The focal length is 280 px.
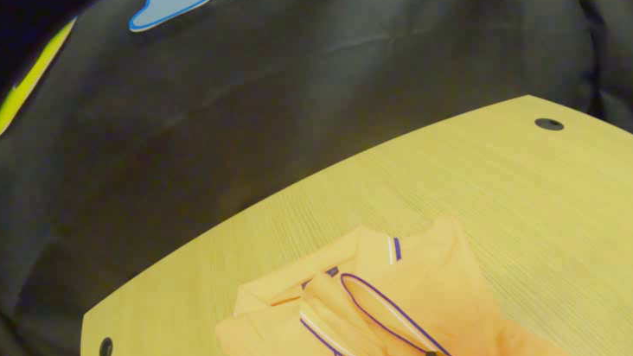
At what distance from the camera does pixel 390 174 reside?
361 mm

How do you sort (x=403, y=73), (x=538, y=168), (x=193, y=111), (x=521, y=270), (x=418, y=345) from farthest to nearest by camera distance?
1. (x=403, y=73)
2. (x=193, y=111)
3. (x=538, y=168)
4. (x=521, y=270)
5. (x=418, y=345)

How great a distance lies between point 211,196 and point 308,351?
298mm

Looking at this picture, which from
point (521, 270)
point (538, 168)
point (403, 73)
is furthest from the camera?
point (403, 73)

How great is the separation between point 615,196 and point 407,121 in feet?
1.162

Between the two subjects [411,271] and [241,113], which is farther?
[241,113]

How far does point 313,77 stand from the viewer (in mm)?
378

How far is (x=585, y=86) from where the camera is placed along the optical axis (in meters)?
0.523

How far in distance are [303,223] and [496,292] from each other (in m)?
0.233

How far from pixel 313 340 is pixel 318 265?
0.294ft

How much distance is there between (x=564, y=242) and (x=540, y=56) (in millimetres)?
603

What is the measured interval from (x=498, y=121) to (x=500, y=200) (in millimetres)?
264

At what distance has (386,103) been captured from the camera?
16.80 inches

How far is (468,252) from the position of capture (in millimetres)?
183

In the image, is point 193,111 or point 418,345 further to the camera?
point 193,111

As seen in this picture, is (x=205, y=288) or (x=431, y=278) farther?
(x=205, y=288)

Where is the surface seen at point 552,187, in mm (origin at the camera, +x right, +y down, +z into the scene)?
(271, -4, 236)

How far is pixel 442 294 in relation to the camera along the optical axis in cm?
16.1

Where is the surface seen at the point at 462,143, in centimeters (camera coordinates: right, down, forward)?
(21.9, -7.1, 38.1)

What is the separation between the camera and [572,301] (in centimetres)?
12.0

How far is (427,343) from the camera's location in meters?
0.130

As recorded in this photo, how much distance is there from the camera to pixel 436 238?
0.207 metres

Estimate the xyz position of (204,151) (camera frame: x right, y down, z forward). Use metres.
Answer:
(-0.161, -0.049, 0.372)
